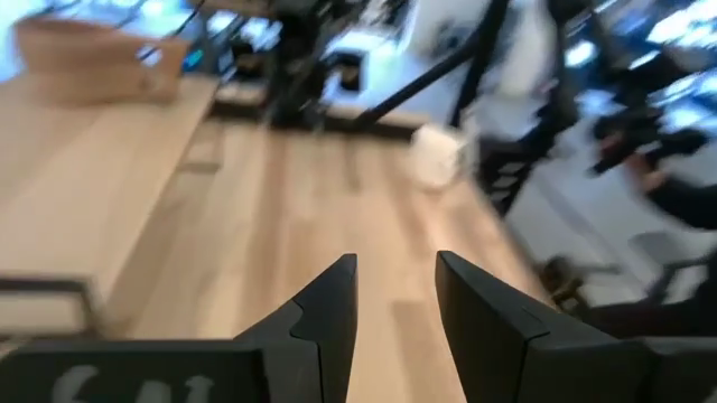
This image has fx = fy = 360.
Operator: Distance to pixel (x=229, y=190) exceeds distance to pixel (x=40, y=76) by how much in mm?
Robot: roughly 203 mm
Operator: From this vantage point, how far off is pixel (x=409, y=354) in mm?
Robot: roughly 384 mm
Operator: Range to pixel (x=334, y=53) in mm?
Robot: roughly 485 mm
Operator: Depth of pixel (x=58, y=131) from the viewer in mm?
Robot: roughly 314 mm
Operator: What depth does the camera see pixel (x=649, y=80) at in mm?
Robot: roughly 637 mm
Operator: How far does pixel (x=49, y=125) lie from the point of view of this shot in mm?
Robot: roughly 318 mm
Operator: How far do you reckon pixel (x=229, y=190) is from pixel (x=49, y=125) in mm?
Robot: roughly 243 mm
